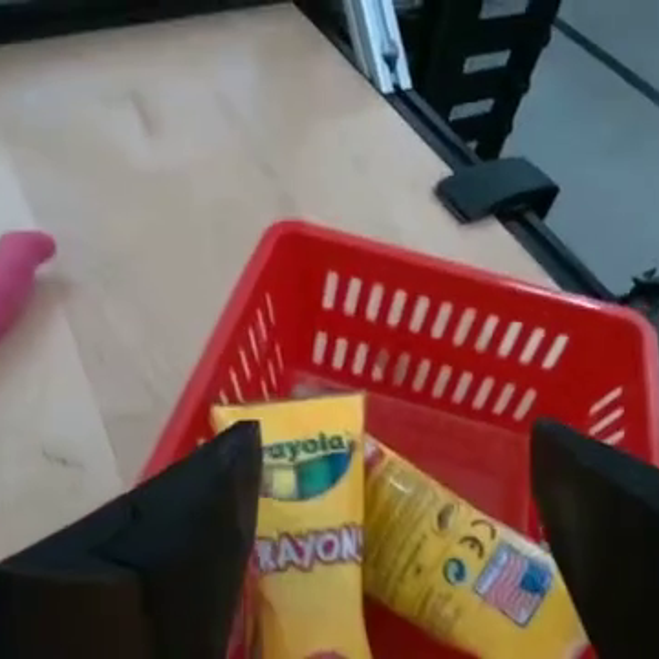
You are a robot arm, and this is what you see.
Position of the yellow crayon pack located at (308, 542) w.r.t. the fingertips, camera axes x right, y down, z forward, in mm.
(-16, 21, 6)
